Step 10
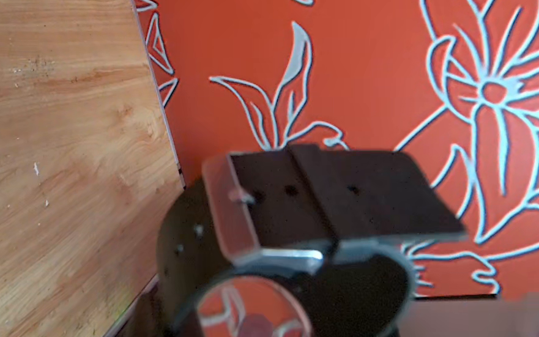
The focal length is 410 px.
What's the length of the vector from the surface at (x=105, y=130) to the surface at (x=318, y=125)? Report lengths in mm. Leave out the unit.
348
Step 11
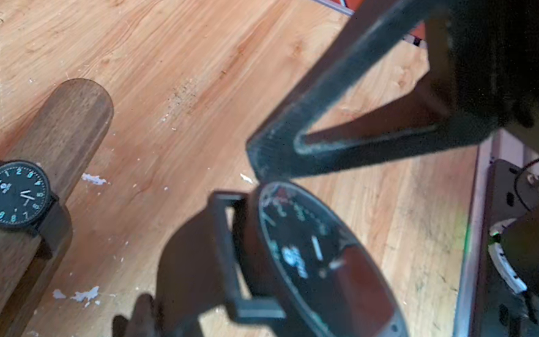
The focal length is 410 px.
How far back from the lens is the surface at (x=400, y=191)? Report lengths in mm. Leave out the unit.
430
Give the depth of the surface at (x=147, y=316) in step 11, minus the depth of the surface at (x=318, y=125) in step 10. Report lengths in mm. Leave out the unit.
-616
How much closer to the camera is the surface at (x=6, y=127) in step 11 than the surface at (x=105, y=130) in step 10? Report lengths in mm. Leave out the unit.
182
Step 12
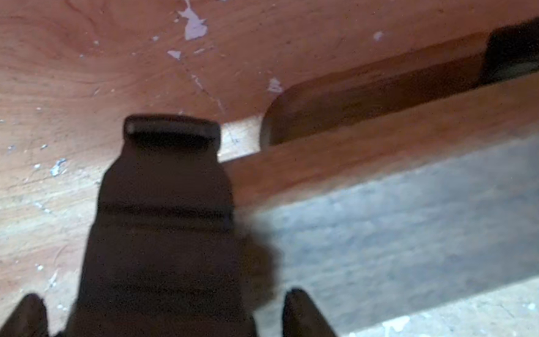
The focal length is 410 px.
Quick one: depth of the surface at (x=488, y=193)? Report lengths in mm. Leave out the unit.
122
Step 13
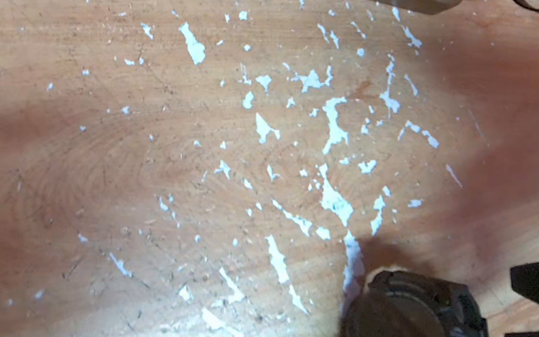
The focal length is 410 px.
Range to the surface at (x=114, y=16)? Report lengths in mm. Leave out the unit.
167
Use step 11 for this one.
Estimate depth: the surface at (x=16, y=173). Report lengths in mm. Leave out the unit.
227
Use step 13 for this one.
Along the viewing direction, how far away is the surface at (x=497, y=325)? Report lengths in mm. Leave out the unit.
317
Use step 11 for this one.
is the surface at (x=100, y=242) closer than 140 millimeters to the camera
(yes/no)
no
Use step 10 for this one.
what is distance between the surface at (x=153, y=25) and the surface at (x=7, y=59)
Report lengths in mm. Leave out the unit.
380
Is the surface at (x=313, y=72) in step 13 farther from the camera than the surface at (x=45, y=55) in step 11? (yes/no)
no
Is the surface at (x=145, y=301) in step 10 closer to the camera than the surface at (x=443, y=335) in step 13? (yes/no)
yes
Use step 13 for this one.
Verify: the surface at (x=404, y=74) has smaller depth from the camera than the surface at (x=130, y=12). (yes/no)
no
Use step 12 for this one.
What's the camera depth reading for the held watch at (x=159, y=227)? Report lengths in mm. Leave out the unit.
83
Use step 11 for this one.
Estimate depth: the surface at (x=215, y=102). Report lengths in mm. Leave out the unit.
410
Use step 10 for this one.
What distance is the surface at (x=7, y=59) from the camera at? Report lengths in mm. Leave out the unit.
355
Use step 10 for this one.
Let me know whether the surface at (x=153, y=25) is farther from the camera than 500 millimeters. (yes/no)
yes
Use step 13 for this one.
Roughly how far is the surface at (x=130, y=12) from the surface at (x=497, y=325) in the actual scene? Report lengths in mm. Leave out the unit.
284
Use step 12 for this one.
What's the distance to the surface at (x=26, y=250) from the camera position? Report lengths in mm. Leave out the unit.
173
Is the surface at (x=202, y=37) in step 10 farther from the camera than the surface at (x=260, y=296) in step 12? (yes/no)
yes
